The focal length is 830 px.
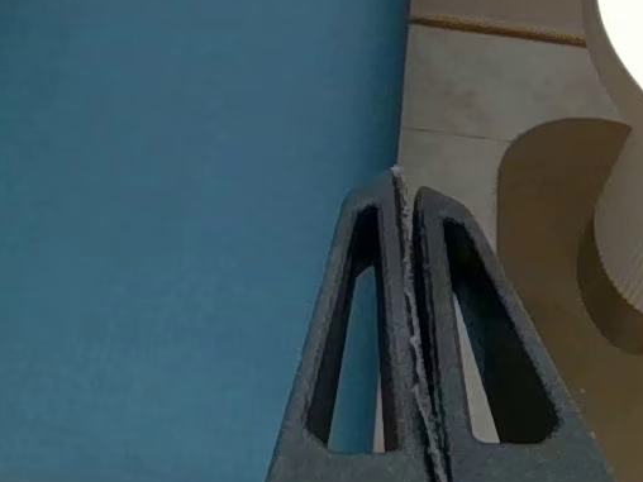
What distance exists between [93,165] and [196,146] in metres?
0.095

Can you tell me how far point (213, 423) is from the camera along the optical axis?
0.587 metres

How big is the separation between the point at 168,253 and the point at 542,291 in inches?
27.60

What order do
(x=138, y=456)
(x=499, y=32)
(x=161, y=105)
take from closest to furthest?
(x=138, y=456) < (x=161, y=105) < (x=499, y=32)

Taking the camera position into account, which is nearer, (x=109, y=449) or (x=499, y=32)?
(x=109, y=449)

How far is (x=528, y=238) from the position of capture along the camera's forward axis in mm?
1285

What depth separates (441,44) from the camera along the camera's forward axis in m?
1.671

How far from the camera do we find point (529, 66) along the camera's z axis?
164.1 centimetres

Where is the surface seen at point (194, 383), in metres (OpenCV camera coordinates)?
(-0.094, 0.105, 0.607)

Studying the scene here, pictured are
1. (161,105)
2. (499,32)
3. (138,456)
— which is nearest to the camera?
(138,456)

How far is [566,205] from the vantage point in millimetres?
1336

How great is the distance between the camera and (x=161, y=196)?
720 millimetres

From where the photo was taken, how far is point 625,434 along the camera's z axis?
1.066 meters

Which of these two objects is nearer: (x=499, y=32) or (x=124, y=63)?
(x=124, y=63)

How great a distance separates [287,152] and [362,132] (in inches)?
3.09

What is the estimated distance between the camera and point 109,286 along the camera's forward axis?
0.658 meters

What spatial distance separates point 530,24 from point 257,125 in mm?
1086

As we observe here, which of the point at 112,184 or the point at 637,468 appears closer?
the point at 112,184

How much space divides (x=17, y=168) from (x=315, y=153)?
26.8cm

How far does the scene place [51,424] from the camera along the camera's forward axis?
0.584 metres

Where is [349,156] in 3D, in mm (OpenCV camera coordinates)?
(26, -78, 767)

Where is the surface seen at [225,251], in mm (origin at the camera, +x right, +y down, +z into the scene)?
(-80, 9, 686)

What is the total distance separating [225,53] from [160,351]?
361 millimetres
